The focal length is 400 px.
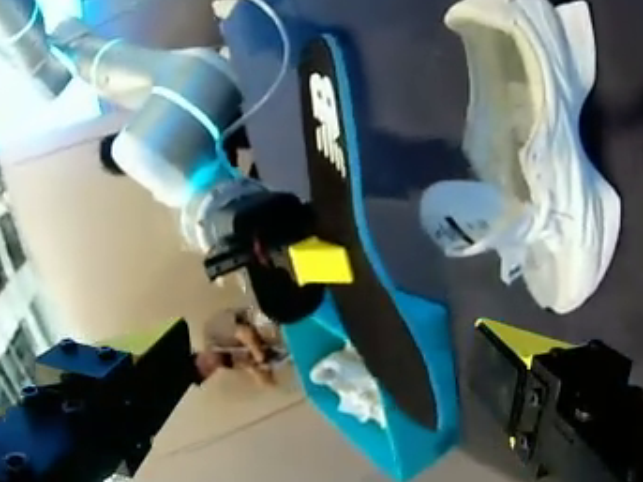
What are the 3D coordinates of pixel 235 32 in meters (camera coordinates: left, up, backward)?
(0.226, 0.523, -0.895)

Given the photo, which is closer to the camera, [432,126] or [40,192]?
[432,126]

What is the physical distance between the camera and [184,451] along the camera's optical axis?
2.083 m

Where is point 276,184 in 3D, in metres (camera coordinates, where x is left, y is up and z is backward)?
(0.113, 0.140, -0.986)

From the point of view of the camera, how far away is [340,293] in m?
0.265

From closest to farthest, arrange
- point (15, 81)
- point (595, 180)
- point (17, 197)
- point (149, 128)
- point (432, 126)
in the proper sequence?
point (595, 180), point (149, 128), point (432, 126), point (15, 81), point (17, 197)

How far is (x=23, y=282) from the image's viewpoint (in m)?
5.264

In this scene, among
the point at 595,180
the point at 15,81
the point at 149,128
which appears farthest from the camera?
the point at 15,81

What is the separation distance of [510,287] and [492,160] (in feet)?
0.673

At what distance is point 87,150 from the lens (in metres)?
1.912

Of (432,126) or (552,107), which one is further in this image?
(432,126)

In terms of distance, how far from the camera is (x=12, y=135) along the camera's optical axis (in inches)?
57.54

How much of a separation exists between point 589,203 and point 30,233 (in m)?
2.561

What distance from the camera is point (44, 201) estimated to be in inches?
74.64

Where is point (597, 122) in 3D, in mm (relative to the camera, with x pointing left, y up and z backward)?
(-235, 91, -267)

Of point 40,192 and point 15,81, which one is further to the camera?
point 40,192

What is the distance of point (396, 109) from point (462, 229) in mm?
280

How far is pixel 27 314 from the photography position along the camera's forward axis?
5351mm

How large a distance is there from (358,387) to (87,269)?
6.931ft

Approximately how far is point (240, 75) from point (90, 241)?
1.726 metres

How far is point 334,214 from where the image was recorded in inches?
8.77

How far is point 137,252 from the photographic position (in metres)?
2.294

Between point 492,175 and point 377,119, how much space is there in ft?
0.929
